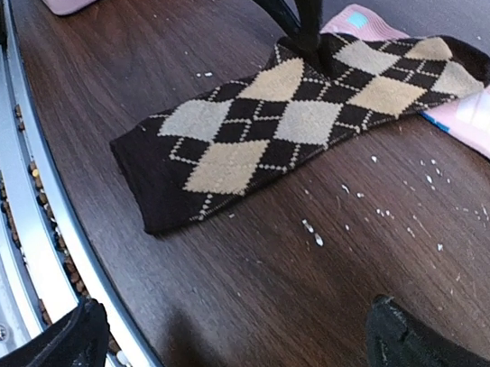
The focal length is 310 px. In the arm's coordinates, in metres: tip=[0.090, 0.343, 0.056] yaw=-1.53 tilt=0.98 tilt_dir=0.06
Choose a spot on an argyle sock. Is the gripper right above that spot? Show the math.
Argyle sock: pixel (199, 155)
Spot straight below the gripper: (240, 322)
Gap right in the picture ≈ -0.020 m
Gap up in the picture ≈ 0.092 m
Picture right, in the arm's axes = (cos(yaw), sin(yaw)) = (cos(-1.53), sin(-1.53)) = (0.041, -0.999)
Picture up, in the arm's axes = (-sin(yaw), cos(yaw)) = (0.999, 0.041)
Move = gap right × picture right + gap up × picture up = -0.020 × (0.041, -0.999) + 0.092 × (0.999, 0.041) = (0.091, 0.024) m
Target = tip + move = (0.090, 0.343) + (0.091, 0.024) = (0.181, 0.367) m
Distance to move = √(0.091² + 0.024²) = 0.094 m
Lined up (within 0.02 m)? 0.094 ≥ 0.02, so no
